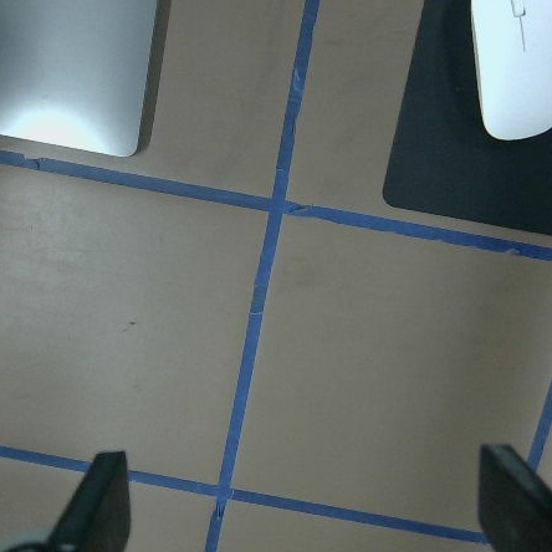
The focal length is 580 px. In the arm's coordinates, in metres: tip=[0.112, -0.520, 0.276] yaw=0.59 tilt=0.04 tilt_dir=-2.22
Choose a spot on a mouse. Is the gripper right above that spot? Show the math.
Mouse: at (516, 8)
Spot straight below the gripper: (287, 284)
Gap right in the picture ≈ 0.151 m
Gap up in the picture ≈ 0.184 m
Picture right, in the arm's axes = (cos(yaw), sin(yaw)) = (cos(0.59), sin(0.59)) = (0.831, 0.556)
Picture up, in the arm's axes = (-sin(yaw), cos(yaw)) = (-0.556, 0.831)
Move = gap right × picture right + gap up × picture up = 0.151 × (0.831, 0.556) + 0.184 × (-0.556, 0.831) = (0.023, 0.237) m
Goal = tip + move = (0.112, -0.520) + (0.023, 0.237) = (0.135, -0.283) m
Length of the move = √(0.023² + 0.237²) = 0.238 m
Lined up (within 0.02 m)? 0.238 ≥ 0.02, so no
